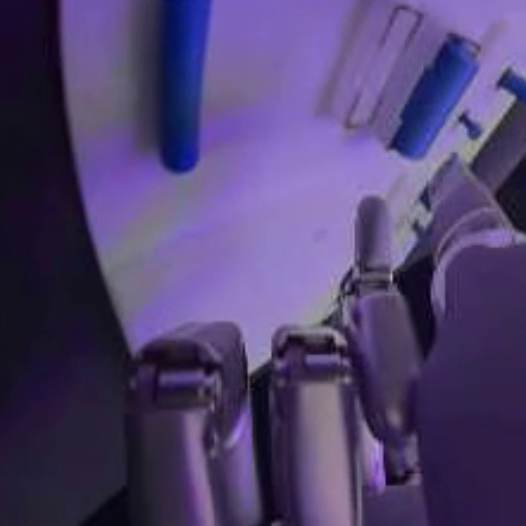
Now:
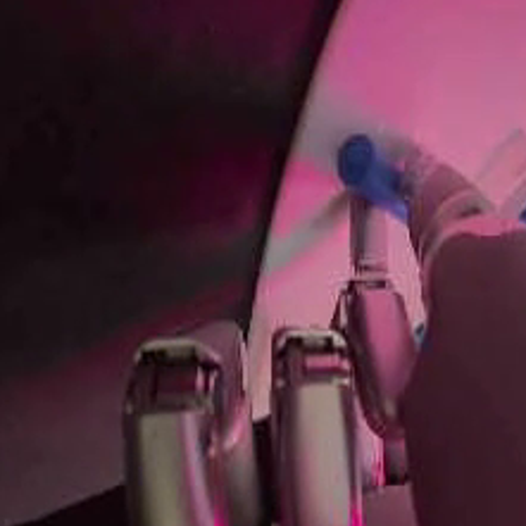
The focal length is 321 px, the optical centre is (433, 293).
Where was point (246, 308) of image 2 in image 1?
[98, 280]
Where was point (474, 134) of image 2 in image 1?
out of view
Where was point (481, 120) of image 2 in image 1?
out of view
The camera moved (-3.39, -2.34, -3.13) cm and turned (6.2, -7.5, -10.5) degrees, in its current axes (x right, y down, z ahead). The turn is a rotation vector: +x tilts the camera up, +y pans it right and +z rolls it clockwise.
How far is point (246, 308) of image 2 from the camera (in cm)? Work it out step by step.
Match in image 1: (98, 280)
Lens distortion: too large to triangulate
Depth by eye ≈ 13.9 cm
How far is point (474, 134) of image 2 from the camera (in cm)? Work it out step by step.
Match in image 1: out of view, so can't triangulate
Depth by eye ≈ 13.4 cm
